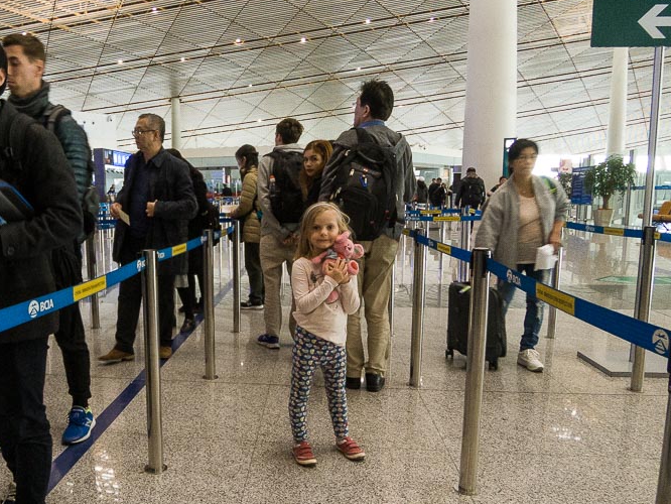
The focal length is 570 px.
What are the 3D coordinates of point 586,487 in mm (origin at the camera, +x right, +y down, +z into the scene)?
(1163, 1113, 2910)

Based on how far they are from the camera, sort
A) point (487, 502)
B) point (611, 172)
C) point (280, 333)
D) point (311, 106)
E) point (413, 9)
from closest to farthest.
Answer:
1. point (487, 502)
2. point (280, 333)
3. point (611, 172)
4. point (413, 9)
5. point (311, 106)

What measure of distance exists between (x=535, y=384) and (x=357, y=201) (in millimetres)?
1947

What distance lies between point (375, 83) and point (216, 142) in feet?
165

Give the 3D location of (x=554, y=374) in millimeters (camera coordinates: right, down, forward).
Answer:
(1624, 928, 4624)

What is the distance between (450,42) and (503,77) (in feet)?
78.4

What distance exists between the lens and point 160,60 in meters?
31.9

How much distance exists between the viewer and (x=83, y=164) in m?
2.74

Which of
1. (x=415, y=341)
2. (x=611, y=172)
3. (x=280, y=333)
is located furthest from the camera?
(x=611, y=172)

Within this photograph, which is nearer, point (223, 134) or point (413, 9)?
point (413, 9)

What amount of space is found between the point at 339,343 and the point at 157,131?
226cm

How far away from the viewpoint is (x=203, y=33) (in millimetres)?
28558

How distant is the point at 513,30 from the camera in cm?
1225

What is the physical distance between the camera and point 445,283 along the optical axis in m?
8.97

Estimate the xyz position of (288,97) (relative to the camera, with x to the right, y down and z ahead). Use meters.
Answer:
(-3.86, -11.94, 43.86)

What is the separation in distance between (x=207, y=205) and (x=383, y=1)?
25.0 meters

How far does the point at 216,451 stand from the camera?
3.07m

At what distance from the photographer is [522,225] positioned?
15.0 feet

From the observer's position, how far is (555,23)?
32.8 m

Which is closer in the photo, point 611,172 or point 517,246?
point 517,246

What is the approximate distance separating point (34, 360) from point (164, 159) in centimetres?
247

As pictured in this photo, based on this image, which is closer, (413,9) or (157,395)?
(157,395)

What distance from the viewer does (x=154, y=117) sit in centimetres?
433
